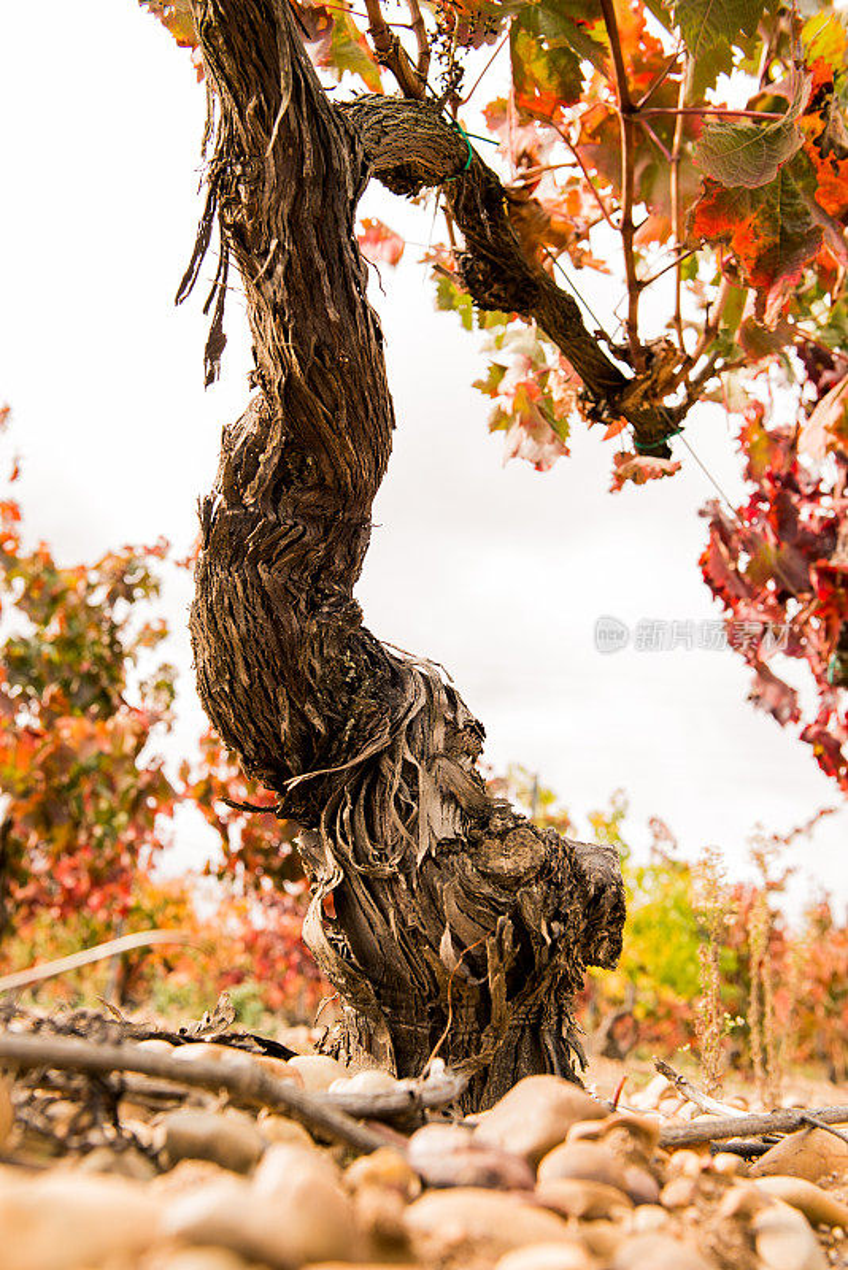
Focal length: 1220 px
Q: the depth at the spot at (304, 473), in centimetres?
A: 53.9 centimetres
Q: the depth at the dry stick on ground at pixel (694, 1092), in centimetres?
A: 56.8 centimetres
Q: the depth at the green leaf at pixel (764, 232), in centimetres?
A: 59.1 centimetres
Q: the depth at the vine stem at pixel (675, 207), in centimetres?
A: 66.0 centimetres
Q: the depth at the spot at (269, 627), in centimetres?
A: 53.3 centimetres
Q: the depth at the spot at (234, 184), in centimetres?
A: 49.2 centimetres
